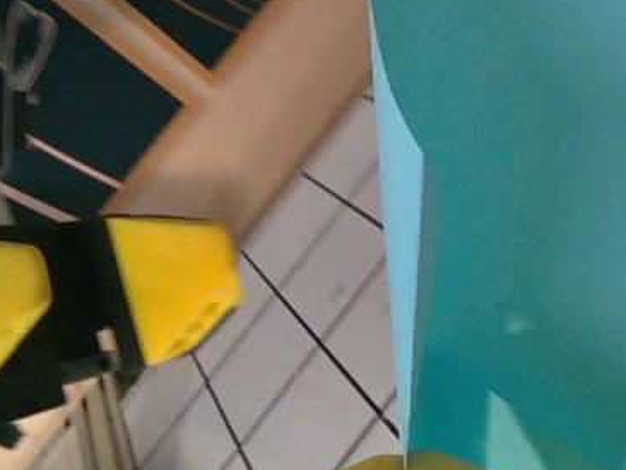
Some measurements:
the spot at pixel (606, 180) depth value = 10 centimetres
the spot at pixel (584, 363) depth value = 11 centimetres
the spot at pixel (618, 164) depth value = 10 centimetres
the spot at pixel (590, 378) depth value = 11 centimetres
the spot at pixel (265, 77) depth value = 73 centimetres
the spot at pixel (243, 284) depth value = 67 centimetres
